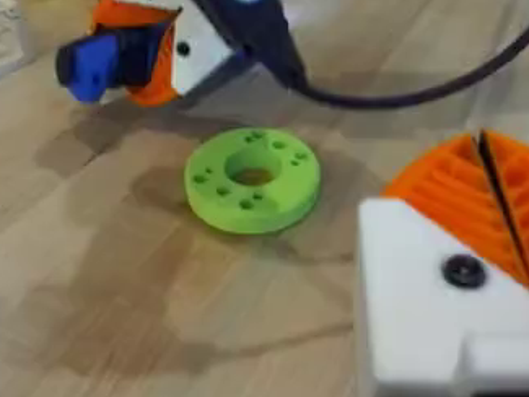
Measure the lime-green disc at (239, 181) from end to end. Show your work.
True span ≈ 8.6 cm
Edges: (184, 181), (319, 181)
Span in the image = 319 - 184 = 135 px
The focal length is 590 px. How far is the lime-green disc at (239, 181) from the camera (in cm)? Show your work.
Depth = focal length * true span / span in the image = 590 * 8.6 / 135 = 37.6 cm
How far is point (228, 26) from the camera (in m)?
0.28
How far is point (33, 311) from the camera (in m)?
0.32
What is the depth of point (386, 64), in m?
0.54
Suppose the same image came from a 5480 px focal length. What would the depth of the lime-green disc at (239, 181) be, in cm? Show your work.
Depth = focal length * true span / span in the image = 5480 * 8.6 / 135 = 349.1 cm
